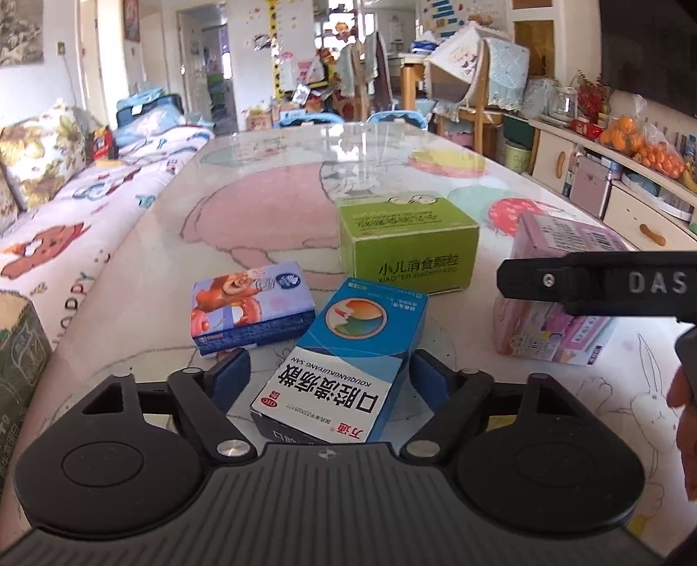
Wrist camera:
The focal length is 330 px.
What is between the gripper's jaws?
A blue and white box
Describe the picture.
A black gripper faces several small, colourful boxes on a long cartoon-patterned table in a lived-in room.
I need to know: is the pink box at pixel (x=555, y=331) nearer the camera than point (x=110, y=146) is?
yes
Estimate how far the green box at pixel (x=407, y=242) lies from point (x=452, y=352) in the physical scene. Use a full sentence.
Point (x=452, y=352) and the green box at pixel (x=407, y=242) are 2.9in apart.
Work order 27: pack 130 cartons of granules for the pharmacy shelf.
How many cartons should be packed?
130 cartons
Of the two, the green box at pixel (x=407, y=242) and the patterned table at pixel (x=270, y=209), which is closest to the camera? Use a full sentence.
Between the green box at pixel (x=407, y=242) and the patterned table at pixel (x=270, y=209), the one that comes first in depth is the green box.
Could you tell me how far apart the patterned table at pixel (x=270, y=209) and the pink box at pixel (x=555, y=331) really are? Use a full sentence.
Measured in 3D, the distance from the patterned table at pixel (x=270, y=209) to the pink box at pixel (x=555, y=331) is 12.7in.
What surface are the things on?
They are on a glossy table with a pattern of cartoon animals.
